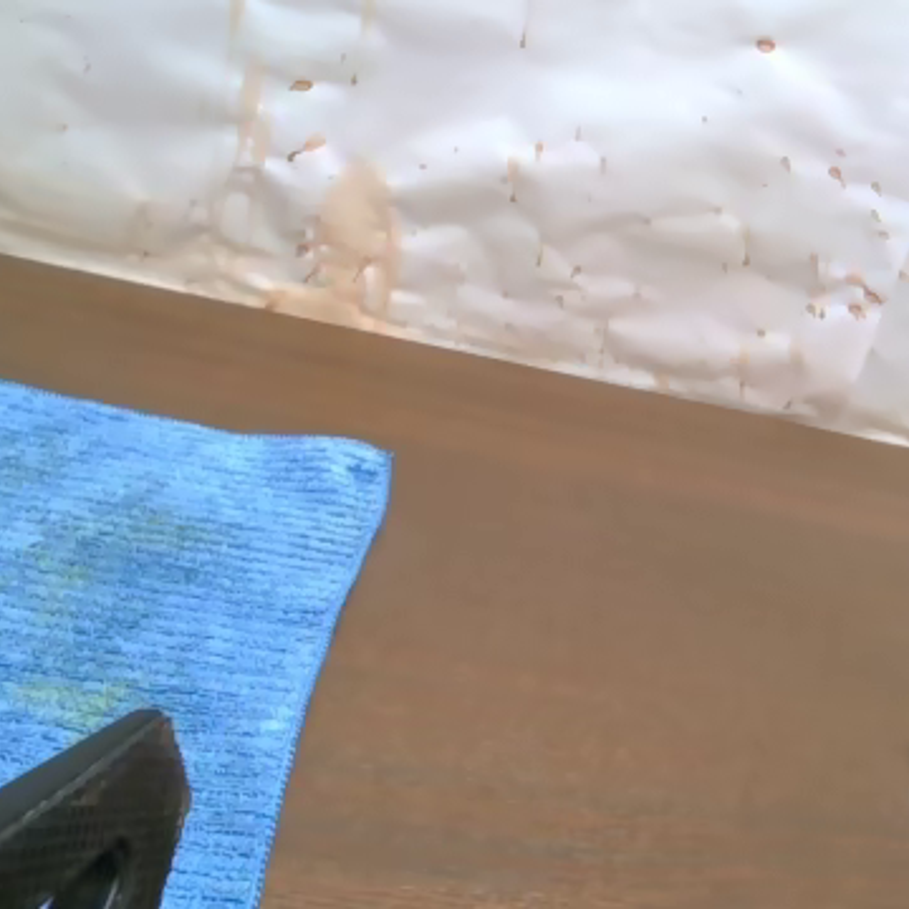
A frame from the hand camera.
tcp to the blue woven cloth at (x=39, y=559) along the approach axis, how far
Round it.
20 cm
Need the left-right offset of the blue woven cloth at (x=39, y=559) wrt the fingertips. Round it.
left: 22 cm
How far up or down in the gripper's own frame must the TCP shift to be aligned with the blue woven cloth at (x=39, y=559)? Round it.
down: 11 cm
